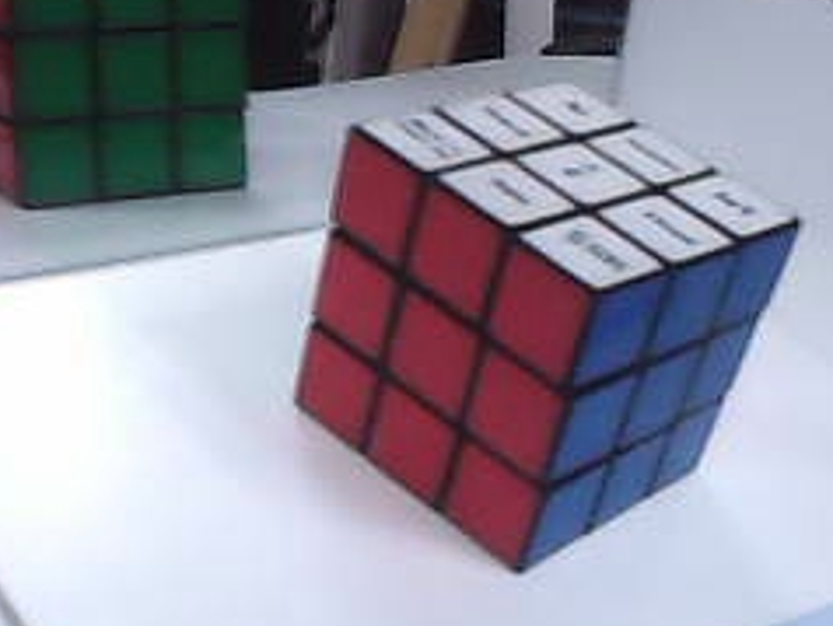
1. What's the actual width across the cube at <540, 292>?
8.1 cm
